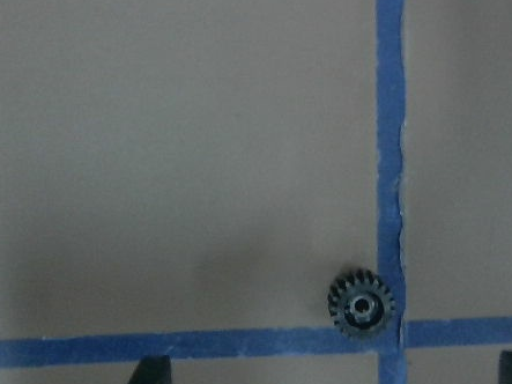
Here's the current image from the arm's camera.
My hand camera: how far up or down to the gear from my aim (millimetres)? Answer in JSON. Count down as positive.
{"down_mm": -11}
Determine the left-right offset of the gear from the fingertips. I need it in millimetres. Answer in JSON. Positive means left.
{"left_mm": -11}
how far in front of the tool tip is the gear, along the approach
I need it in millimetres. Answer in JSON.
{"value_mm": 24}
